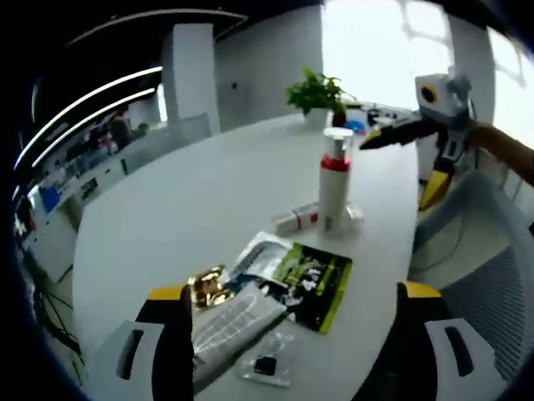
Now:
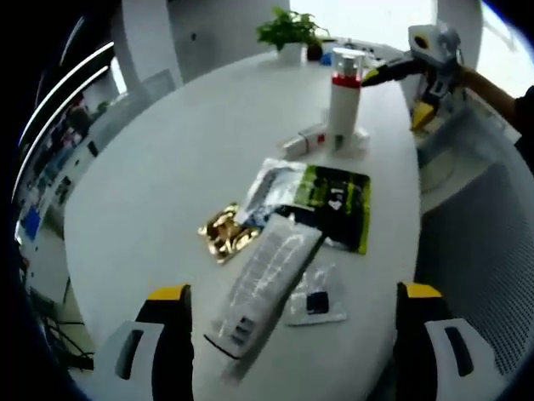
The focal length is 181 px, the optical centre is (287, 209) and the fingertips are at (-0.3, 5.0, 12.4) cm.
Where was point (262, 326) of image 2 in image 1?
[212, 368]
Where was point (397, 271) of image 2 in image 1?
[356, 356]
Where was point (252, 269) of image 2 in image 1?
[217, 324]
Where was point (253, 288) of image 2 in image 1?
[213, 338]
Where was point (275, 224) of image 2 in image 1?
[248, 293]
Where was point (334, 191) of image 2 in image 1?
[311, 271]
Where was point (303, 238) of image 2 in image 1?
[267, 310]
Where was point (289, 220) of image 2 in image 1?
[261, 292]
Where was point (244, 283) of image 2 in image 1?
[206, 332]
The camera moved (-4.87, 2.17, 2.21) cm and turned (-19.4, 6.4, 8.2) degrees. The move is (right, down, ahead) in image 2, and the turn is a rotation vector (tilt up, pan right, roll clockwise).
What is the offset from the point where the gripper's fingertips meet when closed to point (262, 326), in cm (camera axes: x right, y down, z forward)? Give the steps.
Match in image 1: (212, 368)
Lens distortion: too large to triangulate
Estimated depth: about 13.6 cm
Right of the camera: about -2.3 cm
Down from the camera: about 10.5 cm
Offset = (right, down, depth) - fingertips = (-2.3, 10.5, 13.6) - (-0.3, 5.0, 12.4) = (-2.0, 5.5, 1.2) cm
Would the fingertips close on that exact spot? no
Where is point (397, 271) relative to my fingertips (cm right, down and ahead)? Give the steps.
Match in image 1: (356, 356)
Lens distortion: significant, but it mostly cancels in the depth
Without the rotation = (356, 356) rotated by (19.4, -6.4, -8.2) degrees = (337, 264)
Disparity in x = 337 - 397 = -60 px
Pixels from centre = 337 - 287 = 50 px
Depth = (focal length * move right - pixels from centre * move ahead) / disparity = (181 * (-4.87) - 50 * 2.21) / (-60) = (-881.47 - 110.5) / (-60) = -991.97 / (-60) = 16.5 cm
Right of the camera: about 12.1 cm
Down from the camera: about 6.9 cm
Offset = (right, down, depth) - fingertips = (12.1, 6.9, 16.5) - (-0.3, 5.0, 12.4) = (12.4, 1.9, 4.1) cm
Would the fingertips close on that exact spot? no
